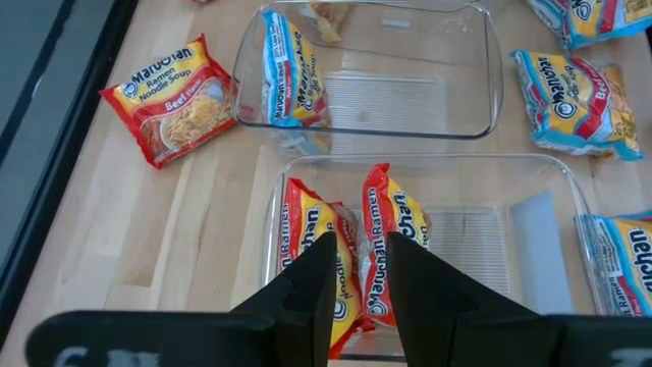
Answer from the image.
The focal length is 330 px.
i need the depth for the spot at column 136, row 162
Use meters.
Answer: approx. 0.416 meters
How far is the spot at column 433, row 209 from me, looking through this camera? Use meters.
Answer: approx. 0.362 meters
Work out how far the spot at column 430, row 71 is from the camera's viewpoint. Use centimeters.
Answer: approx. 42.4 centimeters
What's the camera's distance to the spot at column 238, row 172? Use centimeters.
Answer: approx. 39.9 centimeters
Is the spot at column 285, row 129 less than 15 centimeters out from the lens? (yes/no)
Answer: no
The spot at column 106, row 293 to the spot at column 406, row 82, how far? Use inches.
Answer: approx. 17.1 inches
